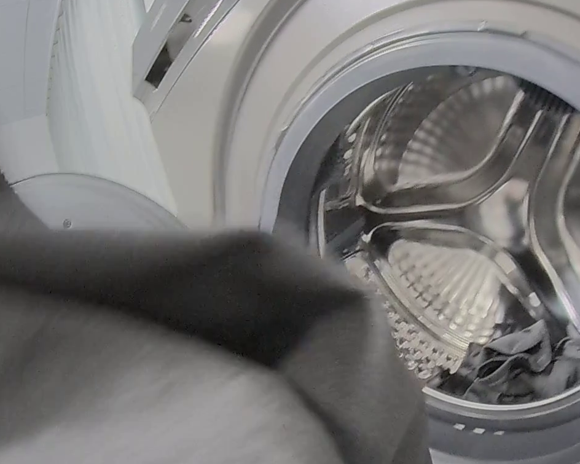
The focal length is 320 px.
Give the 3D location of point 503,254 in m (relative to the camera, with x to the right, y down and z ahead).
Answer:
(0.300, 0.021, 0.391)

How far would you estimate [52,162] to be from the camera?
3635 mm

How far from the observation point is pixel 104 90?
1.648 meters

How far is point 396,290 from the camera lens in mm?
539

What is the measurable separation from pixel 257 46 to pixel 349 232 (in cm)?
34.4

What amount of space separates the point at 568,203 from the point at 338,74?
34.7cm

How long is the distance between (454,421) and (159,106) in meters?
0.475

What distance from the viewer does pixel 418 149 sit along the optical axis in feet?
1.557

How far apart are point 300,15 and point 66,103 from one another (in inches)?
126.68

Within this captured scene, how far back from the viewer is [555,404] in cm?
18.7

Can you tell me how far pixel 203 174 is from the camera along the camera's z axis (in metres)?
0.338

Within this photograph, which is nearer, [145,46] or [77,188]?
[77,188]

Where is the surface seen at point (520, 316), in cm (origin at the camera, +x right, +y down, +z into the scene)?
(35.3, 11.7, 39.9)

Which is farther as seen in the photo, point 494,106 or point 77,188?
point 494,106

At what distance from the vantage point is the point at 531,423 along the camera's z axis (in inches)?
7.52

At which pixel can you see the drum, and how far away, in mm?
(489, 230), 402 mm

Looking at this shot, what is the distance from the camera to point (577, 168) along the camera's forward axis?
0.308 metres

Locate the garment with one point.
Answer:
(85, 439)
